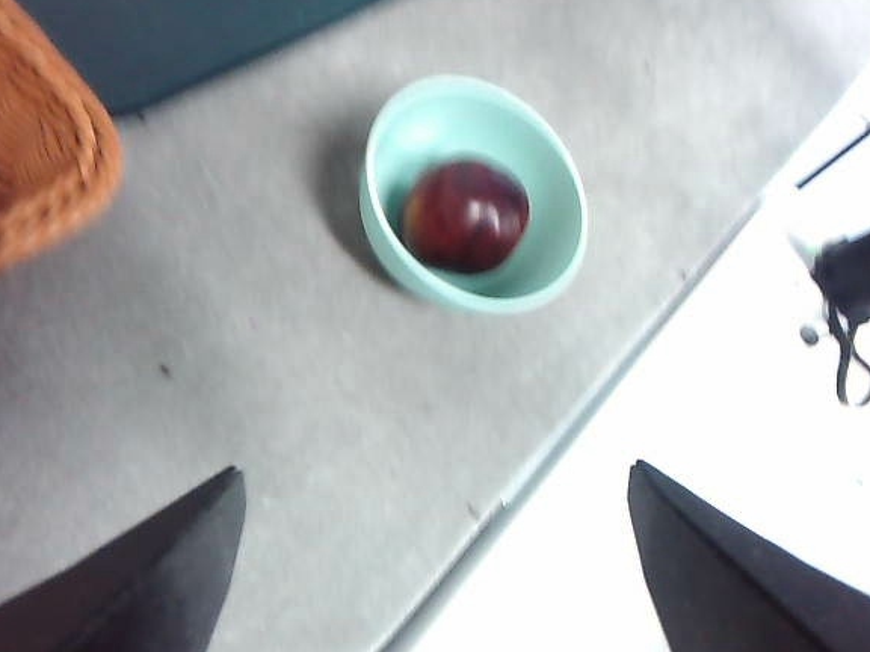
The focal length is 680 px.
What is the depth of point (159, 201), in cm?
31.5
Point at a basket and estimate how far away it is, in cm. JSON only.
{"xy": [32, 139], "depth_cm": 26.1}
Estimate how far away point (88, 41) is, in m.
0.32
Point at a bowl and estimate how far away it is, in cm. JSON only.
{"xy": [443, 119], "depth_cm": 36.2}
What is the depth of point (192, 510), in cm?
10.3
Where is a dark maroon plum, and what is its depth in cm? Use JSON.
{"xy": [465, 210], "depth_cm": 31.7}
